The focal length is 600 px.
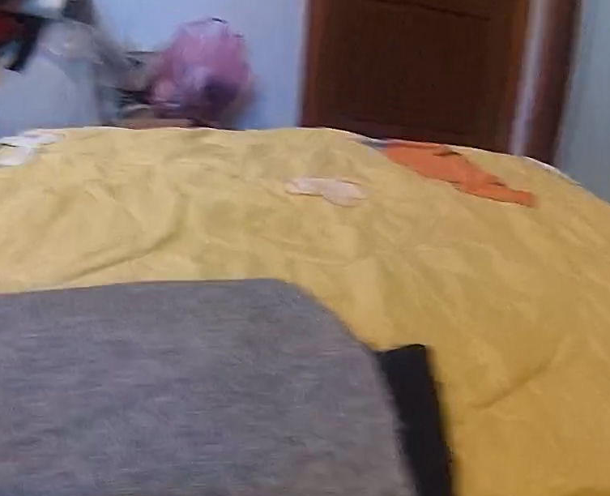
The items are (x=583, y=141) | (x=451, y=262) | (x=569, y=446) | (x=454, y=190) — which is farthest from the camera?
(x=583, y=141)

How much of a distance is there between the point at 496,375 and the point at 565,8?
1.157 meters

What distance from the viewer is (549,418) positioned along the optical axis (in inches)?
9.47

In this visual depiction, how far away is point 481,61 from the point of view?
7.588 ft

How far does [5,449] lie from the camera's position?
187 mm

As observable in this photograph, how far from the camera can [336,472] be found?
0.192 metres

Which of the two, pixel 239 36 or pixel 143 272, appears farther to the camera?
pixel 239 36

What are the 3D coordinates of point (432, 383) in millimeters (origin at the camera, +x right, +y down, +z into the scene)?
(51, 51, 229)

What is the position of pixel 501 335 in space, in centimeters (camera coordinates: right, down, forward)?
(10.2, 4.1, 30.1)

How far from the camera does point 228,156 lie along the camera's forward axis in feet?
1.672

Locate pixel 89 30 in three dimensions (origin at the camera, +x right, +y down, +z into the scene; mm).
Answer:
(-622, -697, 1701)

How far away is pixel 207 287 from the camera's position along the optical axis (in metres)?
0.290

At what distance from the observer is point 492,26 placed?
2.257 metres

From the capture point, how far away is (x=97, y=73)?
168.4 cm

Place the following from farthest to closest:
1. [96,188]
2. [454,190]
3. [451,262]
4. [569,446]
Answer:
[454,190]
[96,188]
[451,262]
[569,446]

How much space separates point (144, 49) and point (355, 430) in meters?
2.102

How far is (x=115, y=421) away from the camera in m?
0.208

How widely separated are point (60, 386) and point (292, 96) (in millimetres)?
2171

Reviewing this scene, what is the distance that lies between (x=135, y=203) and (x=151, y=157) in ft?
0.316

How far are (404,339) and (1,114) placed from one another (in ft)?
5.094

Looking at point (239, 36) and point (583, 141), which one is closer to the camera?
point (583, 141)

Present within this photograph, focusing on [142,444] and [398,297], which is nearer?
[142,444]

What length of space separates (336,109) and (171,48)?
0.699m
